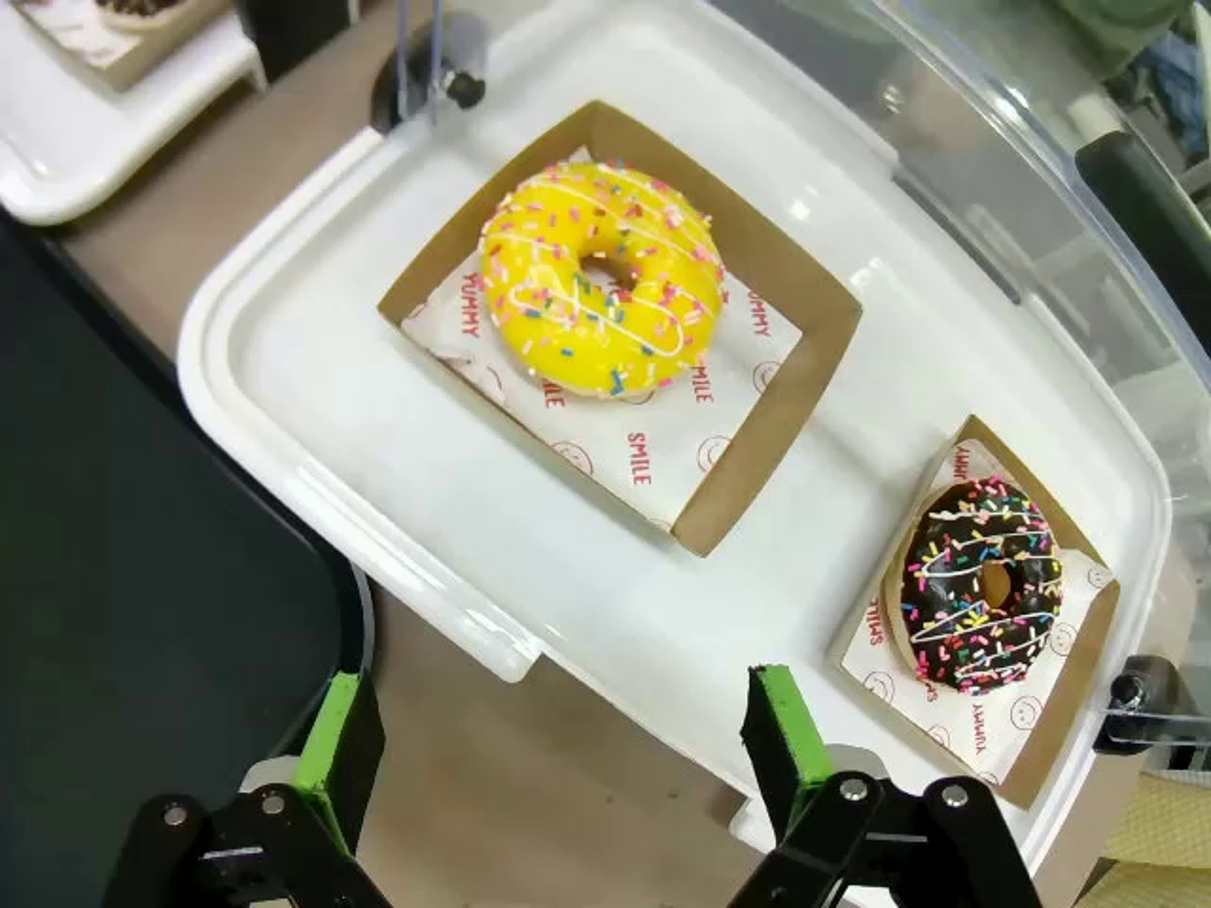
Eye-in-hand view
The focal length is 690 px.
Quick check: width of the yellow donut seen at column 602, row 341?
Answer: 88mm
